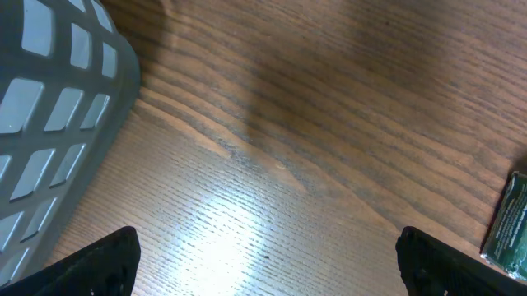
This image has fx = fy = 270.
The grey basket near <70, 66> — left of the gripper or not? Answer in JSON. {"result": true}
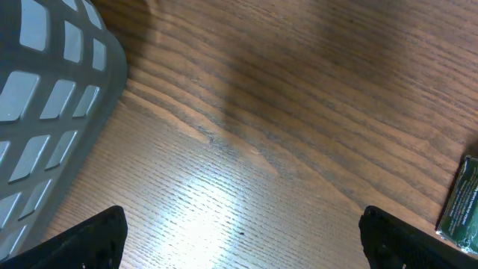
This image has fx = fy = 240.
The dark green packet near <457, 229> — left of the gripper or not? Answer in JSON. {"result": false}
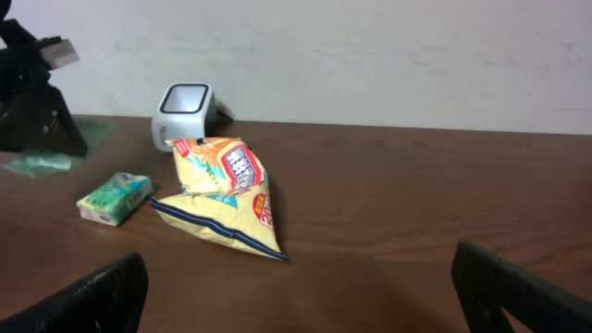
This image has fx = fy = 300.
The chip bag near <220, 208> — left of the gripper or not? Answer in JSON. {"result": true}
